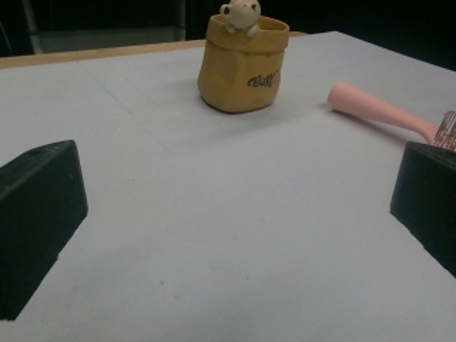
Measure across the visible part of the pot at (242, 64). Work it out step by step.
Real size ~ 7.5 cm
Opposite edges: (204, 49), (281, 64)
Size in pixels = sqrt((281 - 204)**2 + (64 - 49)**2) = 78 px
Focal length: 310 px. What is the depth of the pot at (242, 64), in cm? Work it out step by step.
Distance = focal length * real size / size in pixels = 310 * 7.5 / 78 = 29.8 cm
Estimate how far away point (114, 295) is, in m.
0.143
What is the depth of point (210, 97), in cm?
30.1
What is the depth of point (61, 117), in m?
0.265
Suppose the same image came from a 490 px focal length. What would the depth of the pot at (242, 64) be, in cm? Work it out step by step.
Distance = focal length * real size / size in pixels = 490 * 7.5 / 78 = 47.1 cm
